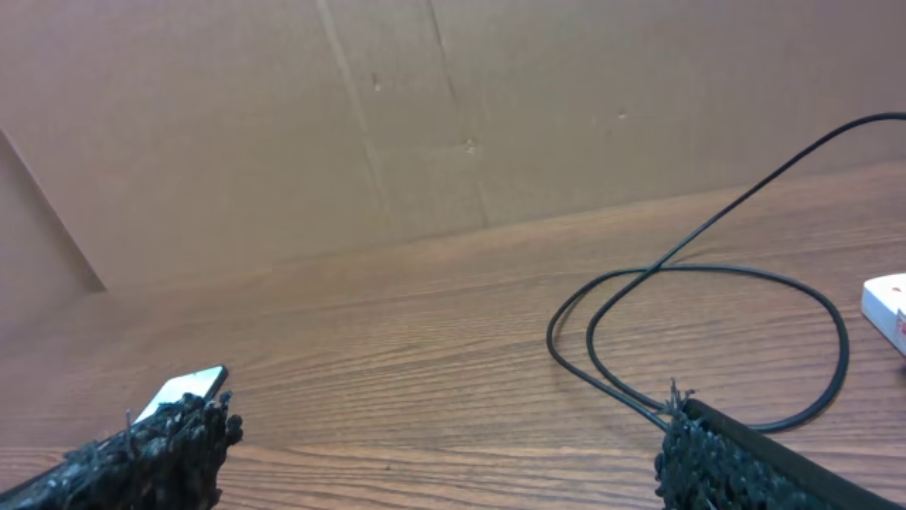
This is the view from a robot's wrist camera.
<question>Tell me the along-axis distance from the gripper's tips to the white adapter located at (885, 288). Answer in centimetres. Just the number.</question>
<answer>19.2</answer>
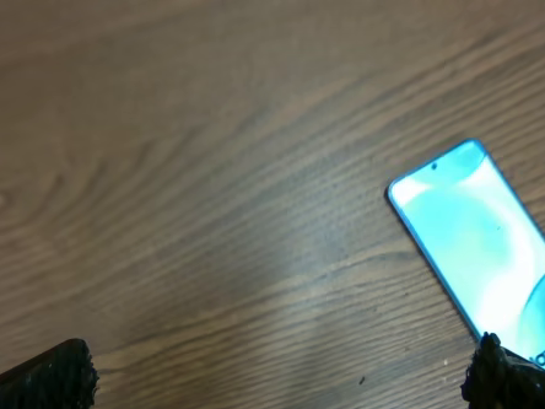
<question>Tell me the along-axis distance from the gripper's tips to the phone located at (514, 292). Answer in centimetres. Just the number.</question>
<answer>13.8</answer>
